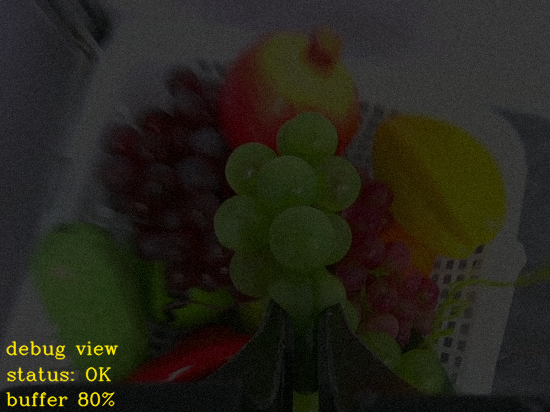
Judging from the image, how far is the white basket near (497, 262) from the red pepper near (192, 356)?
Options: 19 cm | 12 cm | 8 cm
19 cm

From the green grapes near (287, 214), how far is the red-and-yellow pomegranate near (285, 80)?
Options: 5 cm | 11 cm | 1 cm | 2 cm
11 cm

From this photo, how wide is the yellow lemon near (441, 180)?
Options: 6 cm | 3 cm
6 cm

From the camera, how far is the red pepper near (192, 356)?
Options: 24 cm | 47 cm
24 cm

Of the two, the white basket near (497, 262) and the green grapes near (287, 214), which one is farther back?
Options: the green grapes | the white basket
the white basket

